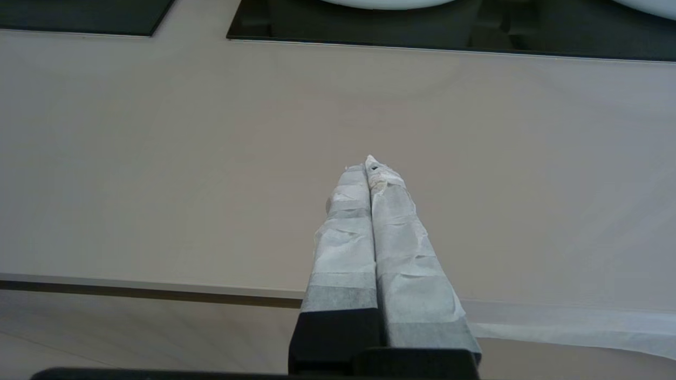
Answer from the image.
Q: Compute the depth of the bare beige counter @ (x=154, y=157) in camera coordinates. Answer in inches. Reply in plain English.
A: The bare beige counter @ (x=154, y=157) sits about 11 inches away.
Q: Find the distance between the bare beige counter @ (x=154, y=157) and the surface at (x=546, y=136). Answer in inches. Reply in plain English.
A: About 13 inches apart.
Q: Tell me the depth offset from the surface at (x=618, y=357) to the surface at (x=135, y=206). Answer in inches. Reply in plain English.
A: The gap is 2 inches.
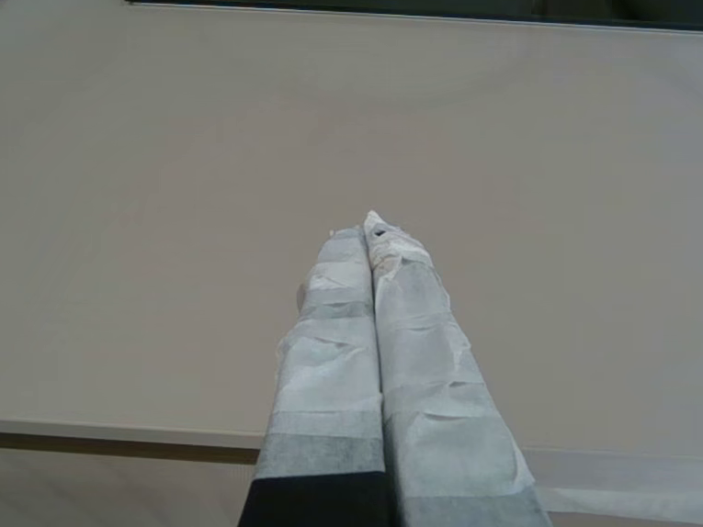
Q: Compute the depth of the counter @ (x=5, y=215) in camera coordinates. Answer in inches. Reply in plain English.
A: The counter @ (x=5, y=215) sits about 11 inches away.
Q: Find the distance between the surface at (x=266, y=83) and the surface at (x=69, y=172). Answer in inches. Reply in plain English.
A: About 4 inches apart.
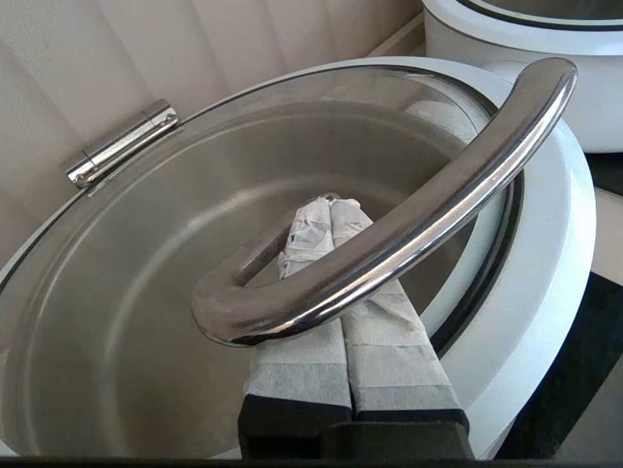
Q: Compute the depth of the surface at (x=44, y=257) in camera coordinates. Answer in inches. Reply in plain English.
A: The surface at (x=44, y=257) sits about 11 inches away.
Q: Find the distance between the surface at (x=93, y=76) and the surface at (x=177, y=235). Answer in inches. Reply in plain English.
A: About 6 inches apart.
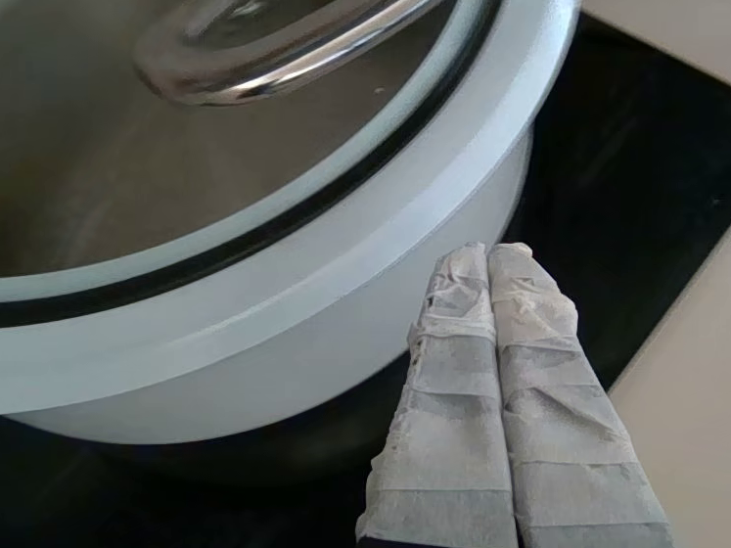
Q: Compute the depth of the lid @ (x=32, y=150) in camera coordinates. Answer in inches. Reply in plain English.
A: The lid @ (x=32, y=150) sits about 13 inches away.
Q: Find the distance between the lid @ (x=32, y=150) and the surface at (x=655, y=125). Answer in inches. Reply in plain English.
A: About 13 inches apart.
